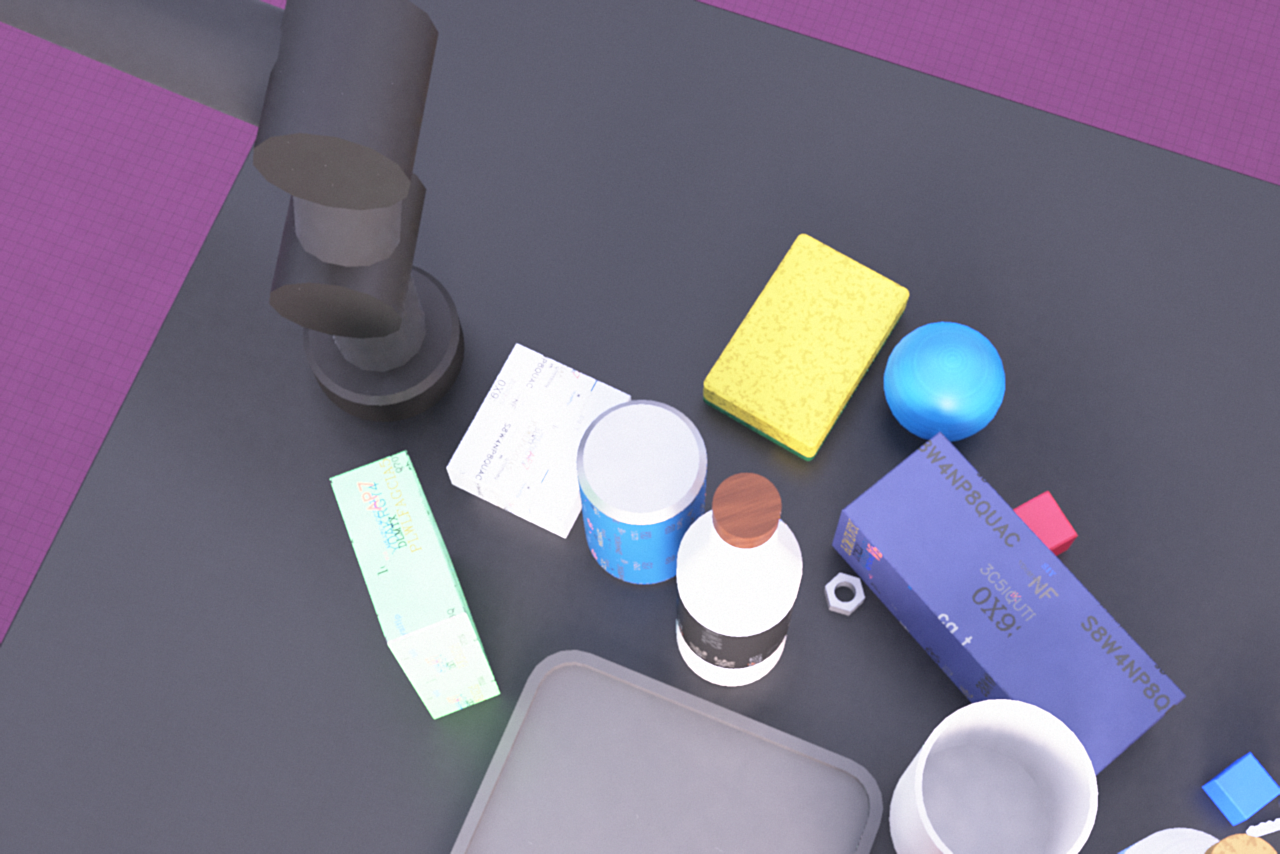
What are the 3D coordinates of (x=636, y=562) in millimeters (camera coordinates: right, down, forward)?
(-2, 72, 989)

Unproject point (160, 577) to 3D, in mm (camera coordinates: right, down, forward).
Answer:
(-268, 84, 1040)

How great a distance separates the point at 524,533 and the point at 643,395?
0.349 feet

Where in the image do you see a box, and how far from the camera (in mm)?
(999, 602), 958 mm

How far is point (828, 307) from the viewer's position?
3.476 ft

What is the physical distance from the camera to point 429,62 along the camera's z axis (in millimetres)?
804

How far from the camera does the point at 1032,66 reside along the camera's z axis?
2055mm

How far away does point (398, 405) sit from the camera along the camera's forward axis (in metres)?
1.044

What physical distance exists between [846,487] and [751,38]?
11.69 inches

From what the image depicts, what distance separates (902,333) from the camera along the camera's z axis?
1083 millimetres

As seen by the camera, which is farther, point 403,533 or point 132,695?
point 132,695

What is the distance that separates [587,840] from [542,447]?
0.214 meters

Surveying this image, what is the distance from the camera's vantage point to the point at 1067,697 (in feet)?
3.086

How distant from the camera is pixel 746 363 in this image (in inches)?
41.28

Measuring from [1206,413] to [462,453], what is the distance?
1.393ft

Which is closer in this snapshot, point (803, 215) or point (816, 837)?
point (816, 837)

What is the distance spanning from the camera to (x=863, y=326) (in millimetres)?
1055

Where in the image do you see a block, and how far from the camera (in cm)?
[1242, 789], 96.5 cm

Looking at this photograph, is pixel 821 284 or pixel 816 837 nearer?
pixel 816 837
